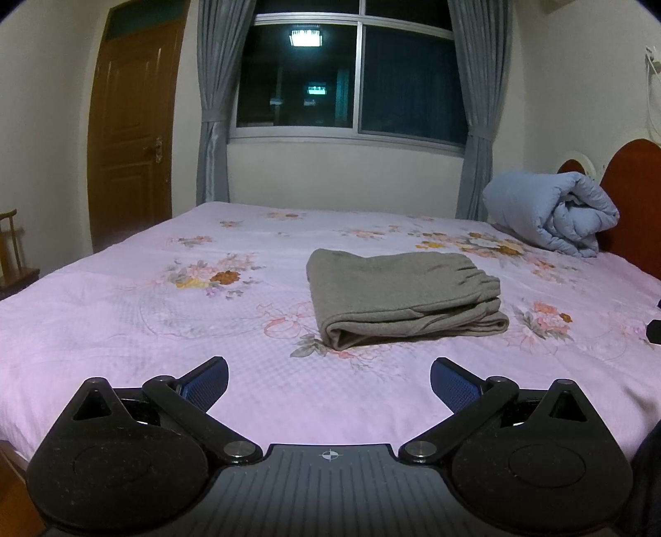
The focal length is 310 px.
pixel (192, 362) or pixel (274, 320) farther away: pixel (274, 320)
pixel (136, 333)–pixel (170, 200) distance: 1.831 m
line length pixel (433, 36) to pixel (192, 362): 2.355 m
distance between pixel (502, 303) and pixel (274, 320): 0.390 m
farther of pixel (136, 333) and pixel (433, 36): pixel (433, 36)
